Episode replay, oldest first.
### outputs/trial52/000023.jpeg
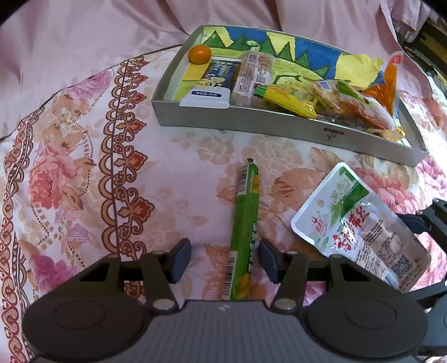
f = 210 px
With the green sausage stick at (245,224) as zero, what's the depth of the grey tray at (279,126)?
38 millimetres
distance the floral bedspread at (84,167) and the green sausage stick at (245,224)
170 millimetres
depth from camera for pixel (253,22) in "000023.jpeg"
346 millimetres
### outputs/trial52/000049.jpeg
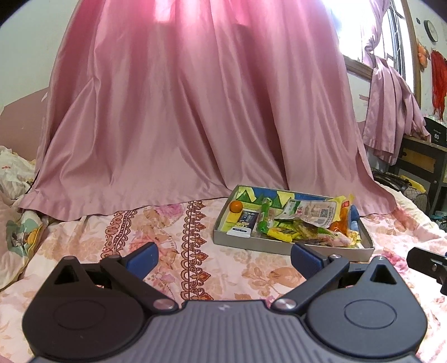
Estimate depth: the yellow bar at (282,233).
386 millimetres
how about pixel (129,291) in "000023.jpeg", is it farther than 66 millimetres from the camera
yes
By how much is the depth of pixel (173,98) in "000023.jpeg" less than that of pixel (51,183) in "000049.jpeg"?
200 millimetres
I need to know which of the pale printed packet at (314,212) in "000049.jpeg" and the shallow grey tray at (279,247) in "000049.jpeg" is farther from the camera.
the pale printed packet
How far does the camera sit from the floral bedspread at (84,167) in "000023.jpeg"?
176 millimetres
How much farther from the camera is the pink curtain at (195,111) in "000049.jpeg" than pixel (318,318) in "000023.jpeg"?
537 millimetres
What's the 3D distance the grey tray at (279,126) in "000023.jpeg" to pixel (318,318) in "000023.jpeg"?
180 millimetres
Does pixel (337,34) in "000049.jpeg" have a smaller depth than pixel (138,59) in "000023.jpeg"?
no
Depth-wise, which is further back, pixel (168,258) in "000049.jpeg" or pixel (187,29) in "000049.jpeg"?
pixel (187,29) in "000049.jpeg"
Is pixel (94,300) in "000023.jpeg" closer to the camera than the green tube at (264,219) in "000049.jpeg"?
yes
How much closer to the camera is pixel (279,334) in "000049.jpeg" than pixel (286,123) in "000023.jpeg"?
142 millimetres
